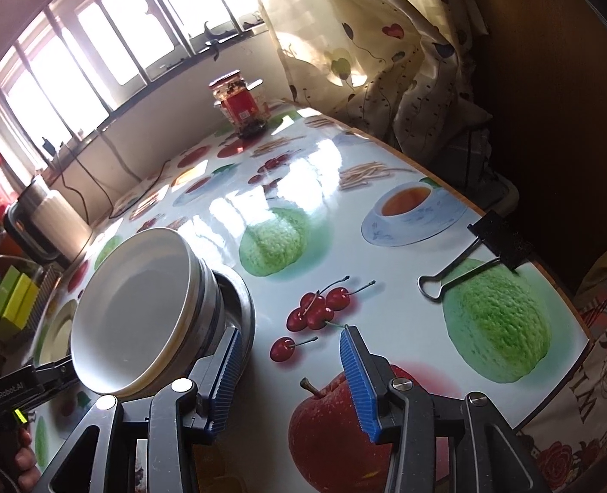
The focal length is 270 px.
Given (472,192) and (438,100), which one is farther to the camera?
(472,192)

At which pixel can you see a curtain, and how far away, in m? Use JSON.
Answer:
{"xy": [375, 50], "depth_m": 0.451}

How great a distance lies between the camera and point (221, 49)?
534 mm

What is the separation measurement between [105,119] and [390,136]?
756 mm

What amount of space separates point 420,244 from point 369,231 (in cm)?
4.5

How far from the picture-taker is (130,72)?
53.1cm

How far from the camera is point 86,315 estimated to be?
13.5 cm

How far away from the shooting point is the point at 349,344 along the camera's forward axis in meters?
0.100

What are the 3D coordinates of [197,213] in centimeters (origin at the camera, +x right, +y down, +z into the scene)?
(-14.6, -4.7, 34.6)

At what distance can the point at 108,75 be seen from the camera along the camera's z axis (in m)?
0.499

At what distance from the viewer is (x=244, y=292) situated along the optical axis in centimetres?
16.3

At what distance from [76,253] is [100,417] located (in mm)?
623

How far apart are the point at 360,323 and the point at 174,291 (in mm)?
120

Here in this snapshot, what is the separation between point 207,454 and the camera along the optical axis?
0.128 m

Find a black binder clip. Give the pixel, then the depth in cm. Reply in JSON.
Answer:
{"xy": [479, 248], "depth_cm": 16.3}

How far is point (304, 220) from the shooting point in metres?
0.251

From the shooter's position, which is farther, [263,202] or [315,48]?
[315,48]

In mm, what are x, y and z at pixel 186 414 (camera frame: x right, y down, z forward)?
(-35, 50, 61)

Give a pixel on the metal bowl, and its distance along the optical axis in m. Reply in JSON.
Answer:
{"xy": [242, 304], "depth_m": 0.157}

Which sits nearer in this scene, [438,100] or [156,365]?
[156,365]
